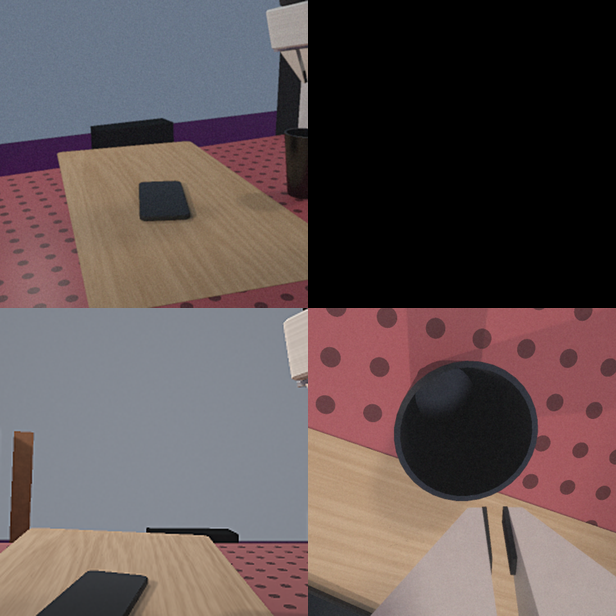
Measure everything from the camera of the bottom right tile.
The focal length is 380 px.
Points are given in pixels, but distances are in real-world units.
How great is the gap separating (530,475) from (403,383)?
130mm

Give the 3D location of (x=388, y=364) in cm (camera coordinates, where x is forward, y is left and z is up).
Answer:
(27.0, 5.3, 7.0)

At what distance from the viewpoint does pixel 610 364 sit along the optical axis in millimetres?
295

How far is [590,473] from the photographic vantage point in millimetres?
327

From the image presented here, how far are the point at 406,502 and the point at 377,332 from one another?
0.134 metres

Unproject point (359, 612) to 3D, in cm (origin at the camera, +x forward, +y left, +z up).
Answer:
(33.5, 9.2, -13.5)

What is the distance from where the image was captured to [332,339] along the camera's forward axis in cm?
25.9

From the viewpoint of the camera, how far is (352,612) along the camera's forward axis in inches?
13.07

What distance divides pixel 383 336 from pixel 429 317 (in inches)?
1.38

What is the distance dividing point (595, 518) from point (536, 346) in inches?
6.48

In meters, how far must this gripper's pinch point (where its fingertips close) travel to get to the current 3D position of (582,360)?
0.221

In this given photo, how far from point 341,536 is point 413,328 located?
17.7 centimetres

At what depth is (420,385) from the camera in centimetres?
17.3

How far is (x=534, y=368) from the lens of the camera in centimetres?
28.7

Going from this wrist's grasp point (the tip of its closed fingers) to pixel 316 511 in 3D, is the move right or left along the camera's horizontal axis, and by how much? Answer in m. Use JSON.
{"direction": "left", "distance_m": 0.127}

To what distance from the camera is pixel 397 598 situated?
0.229ft

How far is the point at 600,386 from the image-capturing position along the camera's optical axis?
0.301 m

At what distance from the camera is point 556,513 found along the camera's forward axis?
1.103 feet

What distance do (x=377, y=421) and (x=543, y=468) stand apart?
14.2 centimetres

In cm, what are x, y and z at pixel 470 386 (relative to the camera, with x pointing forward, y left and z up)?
(28.1, -0.6, 5.6)
